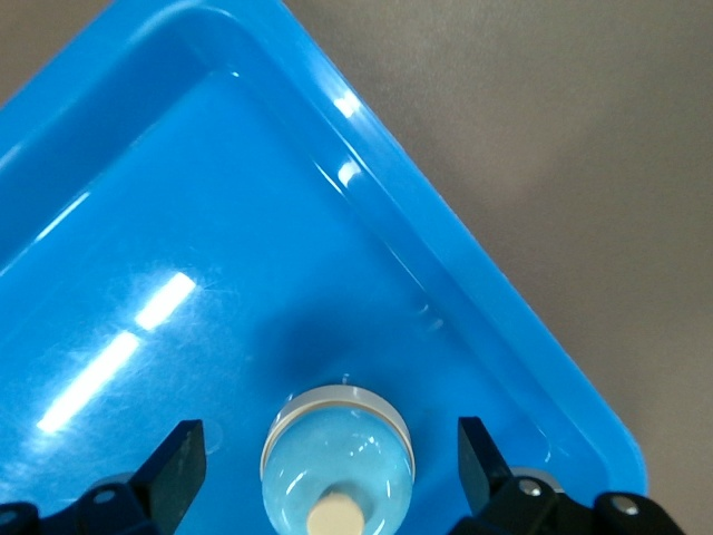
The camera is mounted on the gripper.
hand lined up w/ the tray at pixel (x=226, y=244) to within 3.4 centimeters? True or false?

False.

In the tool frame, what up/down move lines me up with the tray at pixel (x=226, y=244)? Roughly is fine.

7 centimeters up.

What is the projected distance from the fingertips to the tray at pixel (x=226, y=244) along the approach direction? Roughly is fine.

2 centimeters forward.

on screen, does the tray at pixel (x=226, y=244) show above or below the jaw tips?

Above.

